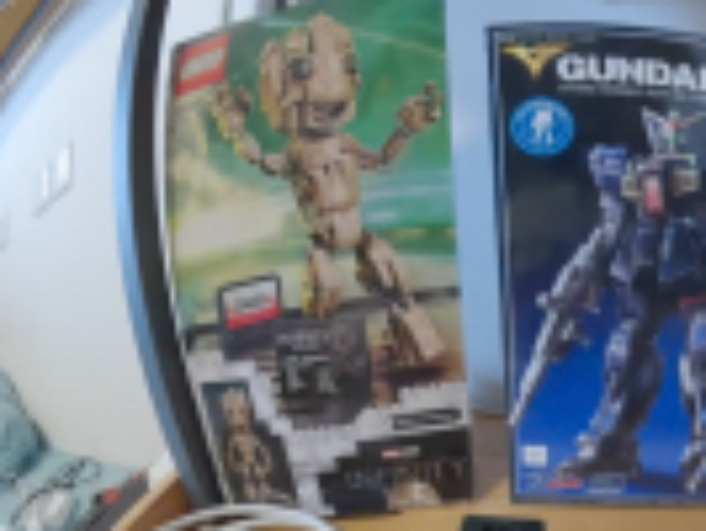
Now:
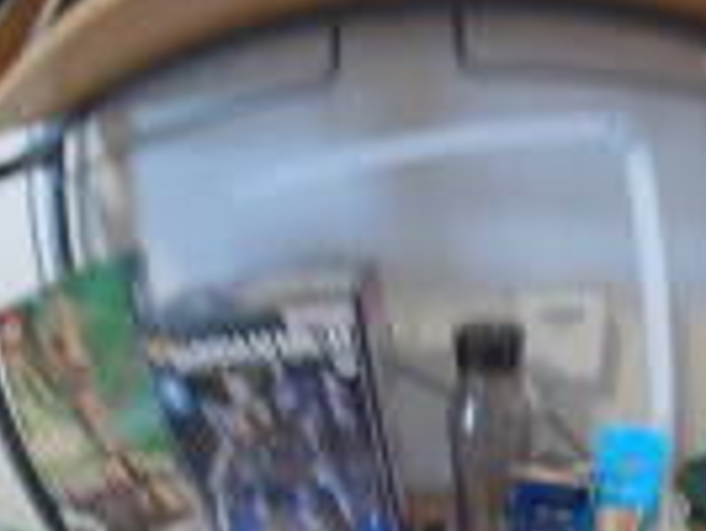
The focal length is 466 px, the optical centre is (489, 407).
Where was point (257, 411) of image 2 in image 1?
[682, 170]
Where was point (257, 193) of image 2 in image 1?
hidden
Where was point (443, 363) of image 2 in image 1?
out of view
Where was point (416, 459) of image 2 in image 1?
out of view
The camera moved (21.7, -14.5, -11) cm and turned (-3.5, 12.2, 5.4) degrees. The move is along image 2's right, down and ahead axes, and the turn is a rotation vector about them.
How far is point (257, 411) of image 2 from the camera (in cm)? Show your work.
In image 1: (682, 170)
Lens distortion: too large to triangulate
Estimated depth ≈ 32.0 cm
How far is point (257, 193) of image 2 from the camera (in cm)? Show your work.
In image 1: hidden, so can't triangulate
Estimated depth ≈ 40.1 cm
